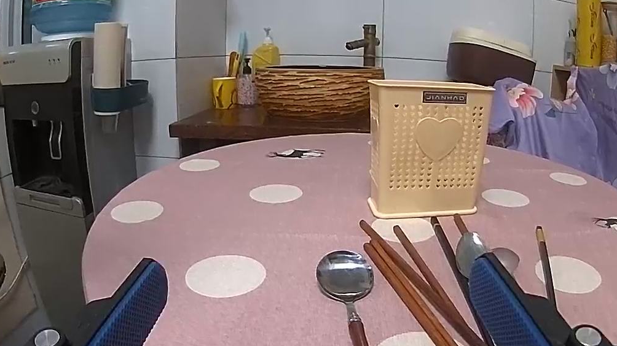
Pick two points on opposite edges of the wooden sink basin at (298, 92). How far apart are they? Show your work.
Real size ≈ 14.0 cm
Edge pixels: (319, 66), (319, 119)
Size in pixels = 119 − 66 = 53 px
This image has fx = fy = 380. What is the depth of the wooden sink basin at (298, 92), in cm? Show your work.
Depth = focal length × real size / size in pixels = 380 × 14.0 / 53 = 100.4 cm
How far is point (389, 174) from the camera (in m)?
0.420
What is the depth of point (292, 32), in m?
1.357
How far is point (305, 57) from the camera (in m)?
1.376
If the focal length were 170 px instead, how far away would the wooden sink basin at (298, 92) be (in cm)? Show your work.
Depth = focal length × real size / size in pixels = 170 × 14.0 / 53 = 44.9 cm
